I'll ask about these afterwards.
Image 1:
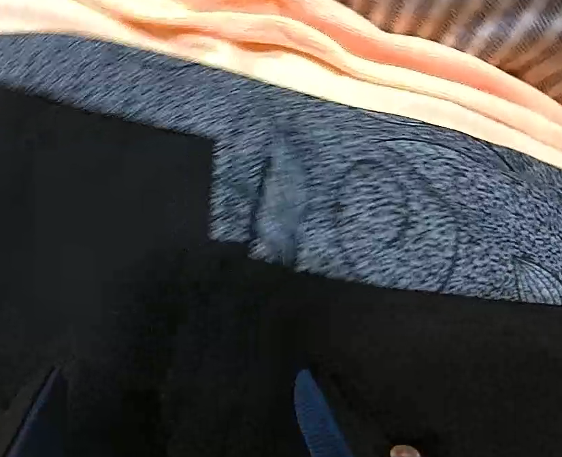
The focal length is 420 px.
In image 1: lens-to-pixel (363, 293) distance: 154 mm
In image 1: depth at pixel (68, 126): 163 mm
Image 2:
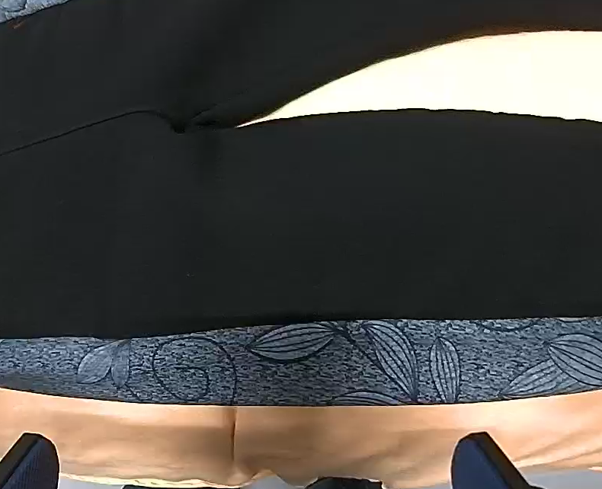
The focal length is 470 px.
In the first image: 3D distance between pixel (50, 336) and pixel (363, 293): 117 mm
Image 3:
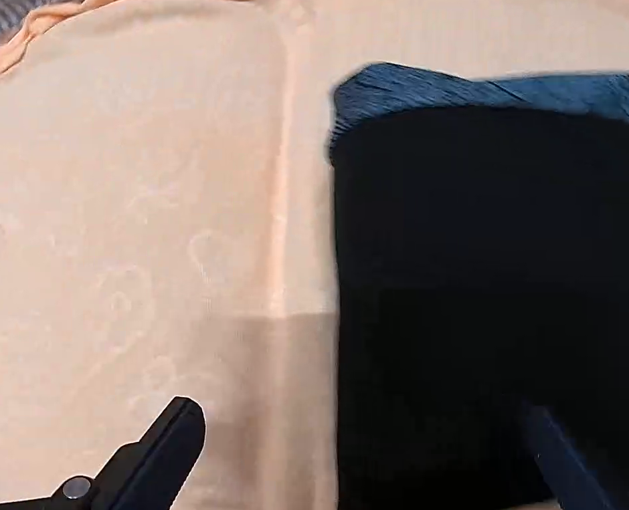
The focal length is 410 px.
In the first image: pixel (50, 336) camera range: 131 mm
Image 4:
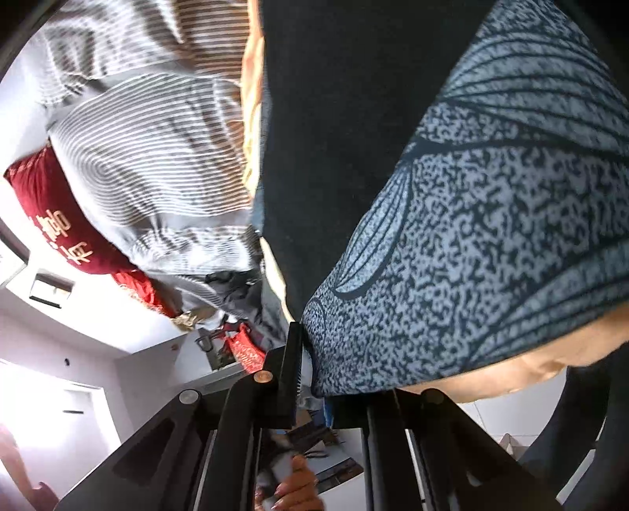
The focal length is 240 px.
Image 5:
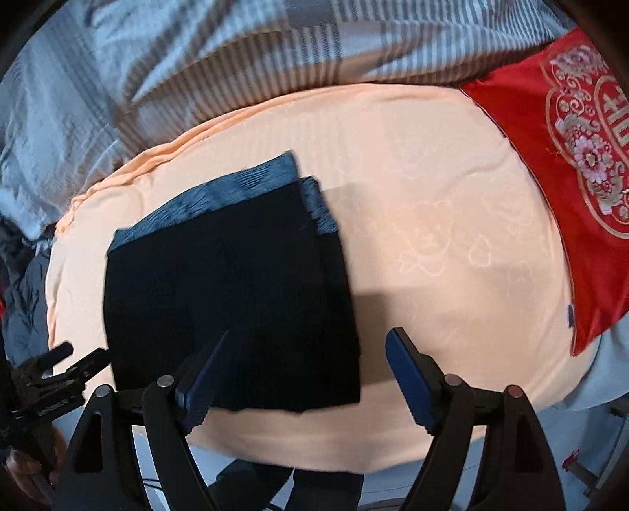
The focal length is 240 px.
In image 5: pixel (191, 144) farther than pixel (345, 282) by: 162 mm
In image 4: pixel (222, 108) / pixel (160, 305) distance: 1028 mm
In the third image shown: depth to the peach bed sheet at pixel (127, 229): 260 mm
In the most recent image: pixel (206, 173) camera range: 316 mm
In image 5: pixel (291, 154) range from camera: 172 mm
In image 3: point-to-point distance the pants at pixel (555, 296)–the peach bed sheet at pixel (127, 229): 253 mm
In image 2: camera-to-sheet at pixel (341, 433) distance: 256 mm
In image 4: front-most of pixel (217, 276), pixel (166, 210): Pixel (166, 210)
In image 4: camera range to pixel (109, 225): 511 mm
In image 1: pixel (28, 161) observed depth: 154 mm
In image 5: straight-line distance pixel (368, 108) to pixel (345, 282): 258 mm
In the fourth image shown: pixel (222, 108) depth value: 294 mm
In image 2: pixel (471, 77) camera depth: 276 mm
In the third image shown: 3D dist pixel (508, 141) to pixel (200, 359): 207 mm
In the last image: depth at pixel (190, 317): 176 mm
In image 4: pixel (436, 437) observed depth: 48 mm
